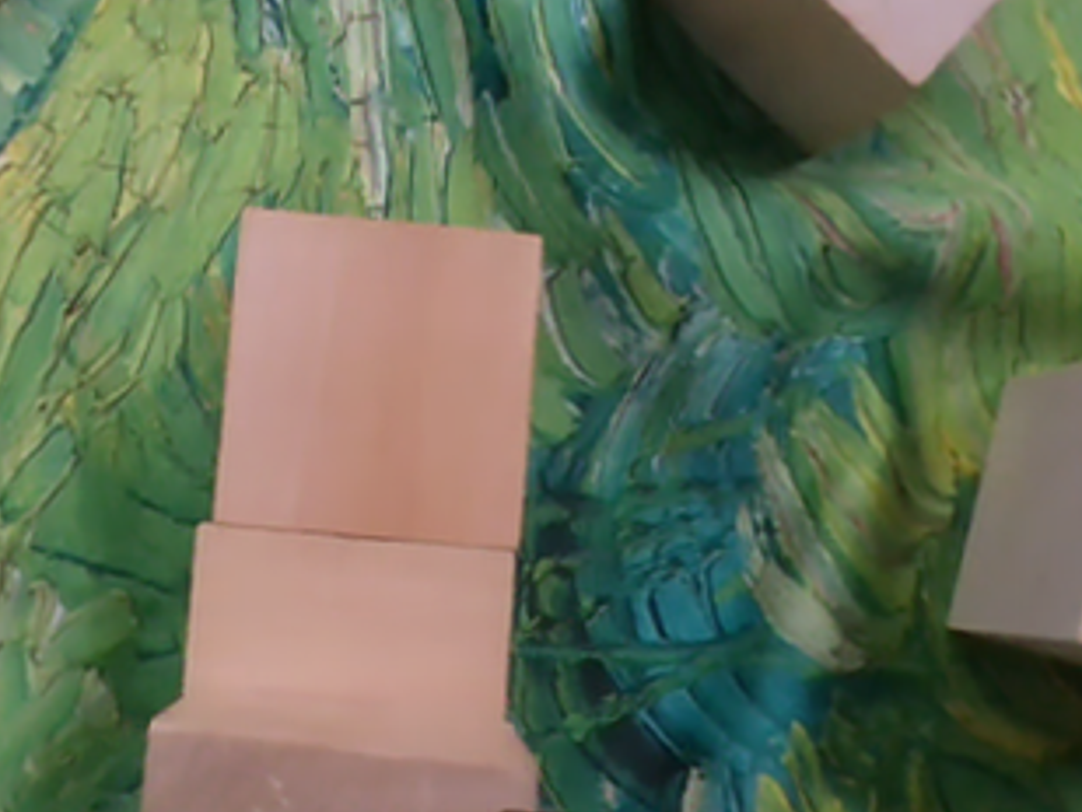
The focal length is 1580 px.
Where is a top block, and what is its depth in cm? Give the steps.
Position in the image: (390, 309)
Opposite edges: (365, 538), (394, 221)
Size in the image = sqrt((394 - 365)**2 + (538 - 221)**2) = 318 px
Actual size ~ 6.0 cm
Distance = focal length * actual size / size in the image = 1580 * 6.0 / 318 = 29.8 cm
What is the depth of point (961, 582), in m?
0.356
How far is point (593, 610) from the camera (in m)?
0.352
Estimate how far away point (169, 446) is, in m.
0.348
